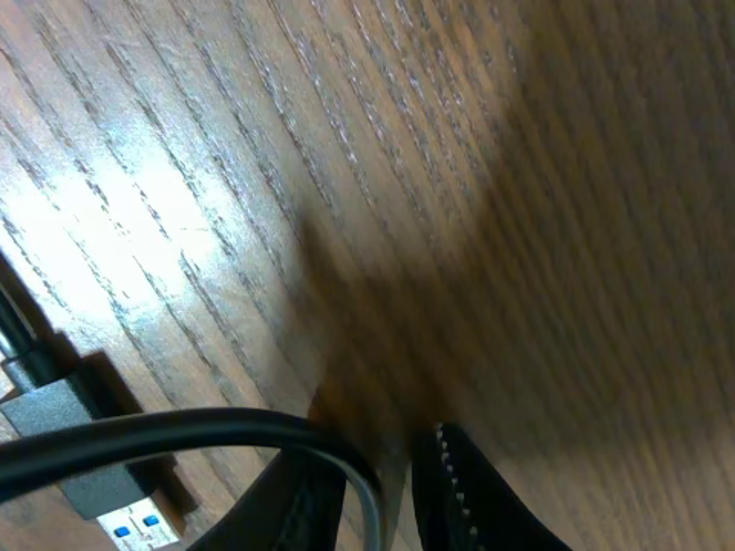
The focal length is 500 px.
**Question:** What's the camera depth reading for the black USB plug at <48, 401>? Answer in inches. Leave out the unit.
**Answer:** 3.3

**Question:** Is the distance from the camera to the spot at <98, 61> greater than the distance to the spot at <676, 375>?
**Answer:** no

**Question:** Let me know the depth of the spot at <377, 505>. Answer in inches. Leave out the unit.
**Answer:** 3.7

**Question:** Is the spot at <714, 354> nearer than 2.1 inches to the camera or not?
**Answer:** no

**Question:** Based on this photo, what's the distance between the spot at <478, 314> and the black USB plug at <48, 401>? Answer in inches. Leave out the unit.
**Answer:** 2.9

